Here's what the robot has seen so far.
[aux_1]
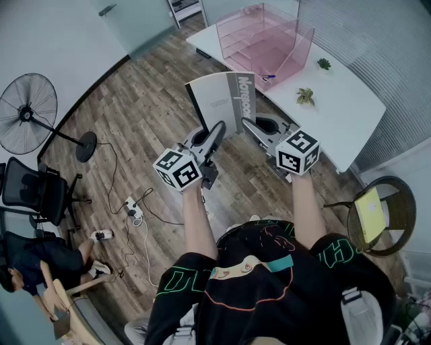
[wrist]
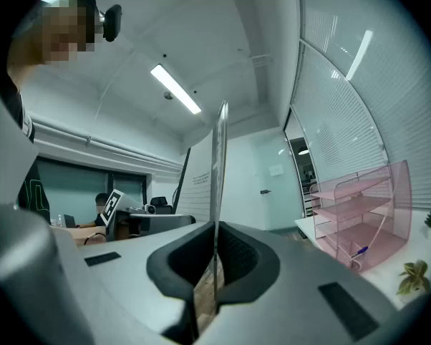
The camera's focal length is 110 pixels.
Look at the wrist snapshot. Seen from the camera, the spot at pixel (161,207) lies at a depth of 192cm.
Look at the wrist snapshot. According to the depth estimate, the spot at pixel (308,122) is 104cm from the camera.
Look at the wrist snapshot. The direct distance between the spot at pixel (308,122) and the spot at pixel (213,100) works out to 216cm.
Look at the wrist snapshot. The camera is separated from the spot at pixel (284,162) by 205cm.
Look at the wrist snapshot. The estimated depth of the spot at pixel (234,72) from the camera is 168cm.
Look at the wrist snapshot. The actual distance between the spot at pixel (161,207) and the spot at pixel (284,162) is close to 265cm.
